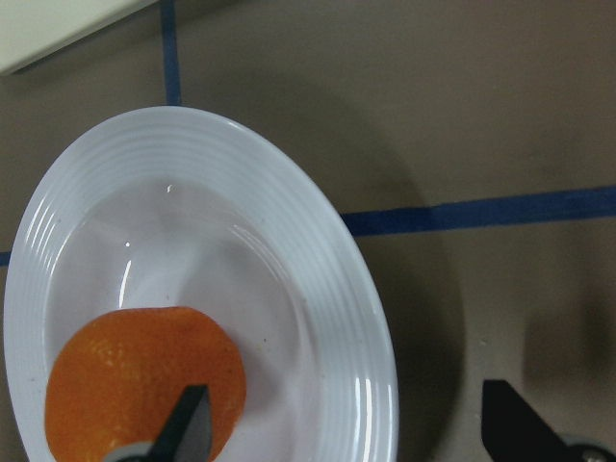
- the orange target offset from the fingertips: 0.078 m left, 0.006 m up, 0.004 m back.
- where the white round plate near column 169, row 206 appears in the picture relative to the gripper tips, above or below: Above.
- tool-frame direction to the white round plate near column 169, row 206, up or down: Up.
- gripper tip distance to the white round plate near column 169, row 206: 0.112 m.
